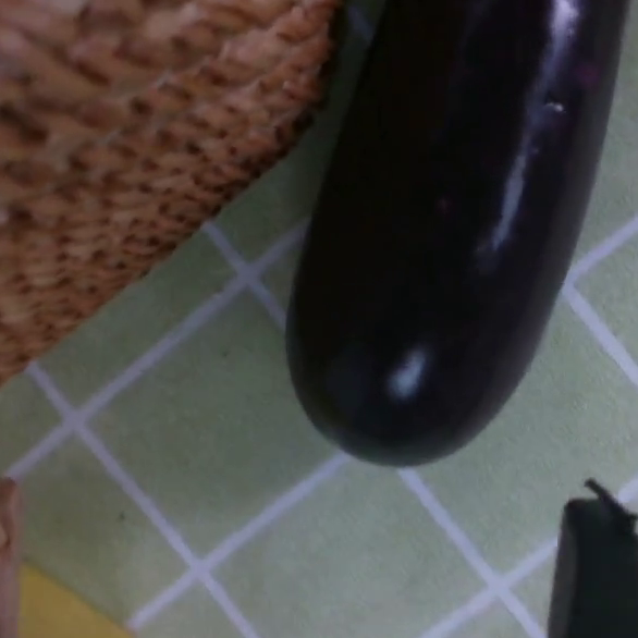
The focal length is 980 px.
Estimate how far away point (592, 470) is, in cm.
18.5
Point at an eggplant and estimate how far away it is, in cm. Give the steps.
Location: (454, 195)
Opposite edges: (337, 142), (583, 214)
Size in the image = sqrt((583 - 337)**2 + (214 - 142)**2) = 256 px
Actual size ~ 4.2 cm
Depth = focal length * actual size / size in the image = 980 * 4.2 / 256 = 16.1 cm
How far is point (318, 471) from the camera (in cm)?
19.2
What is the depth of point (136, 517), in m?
0.197
